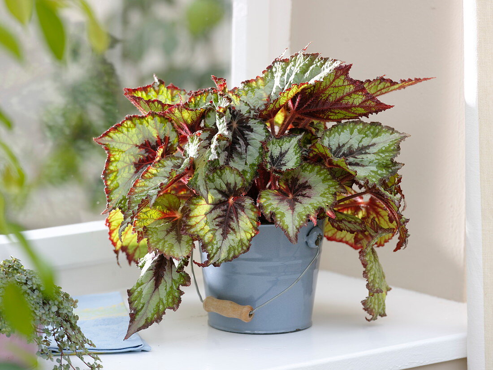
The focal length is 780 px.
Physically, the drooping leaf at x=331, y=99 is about 15cm in length.
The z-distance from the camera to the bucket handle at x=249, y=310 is 92cm.
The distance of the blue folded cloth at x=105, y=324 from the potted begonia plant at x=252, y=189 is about 26cm.
